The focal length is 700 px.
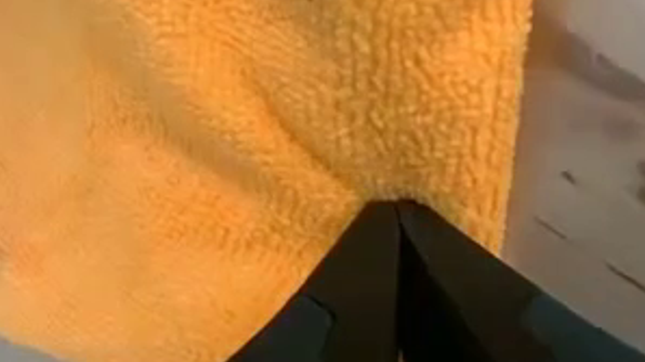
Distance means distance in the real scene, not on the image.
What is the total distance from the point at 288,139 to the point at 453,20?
0.116 feet

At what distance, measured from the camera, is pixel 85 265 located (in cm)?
15.1

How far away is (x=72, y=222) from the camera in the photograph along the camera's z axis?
0.503ft

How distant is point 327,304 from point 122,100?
0.271 ft

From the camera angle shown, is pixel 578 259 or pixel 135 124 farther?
pixel 135 124

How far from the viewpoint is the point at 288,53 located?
11.0cm

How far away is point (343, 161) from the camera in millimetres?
109

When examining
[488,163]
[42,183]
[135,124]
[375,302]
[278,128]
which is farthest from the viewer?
[42,183]

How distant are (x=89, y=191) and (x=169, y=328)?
1.35 inches

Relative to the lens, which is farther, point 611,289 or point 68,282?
point 68,282

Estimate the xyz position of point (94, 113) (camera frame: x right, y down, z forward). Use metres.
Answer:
(-0.047, -0.014, 0.145)

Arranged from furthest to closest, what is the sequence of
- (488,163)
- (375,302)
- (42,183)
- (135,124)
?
(42,183)
(135,124)
(488,163)
(375,302)

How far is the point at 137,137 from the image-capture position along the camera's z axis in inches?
5.43

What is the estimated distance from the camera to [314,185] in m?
0.114

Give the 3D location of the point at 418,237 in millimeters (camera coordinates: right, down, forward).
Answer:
(12, 7, 91)

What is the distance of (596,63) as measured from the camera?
0.281ft

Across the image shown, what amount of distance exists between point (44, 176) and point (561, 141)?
0.116 m

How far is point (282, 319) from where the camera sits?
0.229ft

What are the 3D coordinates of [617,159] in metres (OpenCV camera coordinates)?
(0.037, -0.003, 0.086)

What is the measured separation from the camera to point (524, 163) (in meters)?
0.093

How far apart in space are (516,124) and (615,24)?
18 millimetres

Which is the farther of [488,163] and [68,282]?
[68,282]

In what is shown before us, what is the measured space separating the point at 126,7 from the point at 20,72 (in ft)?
0.161
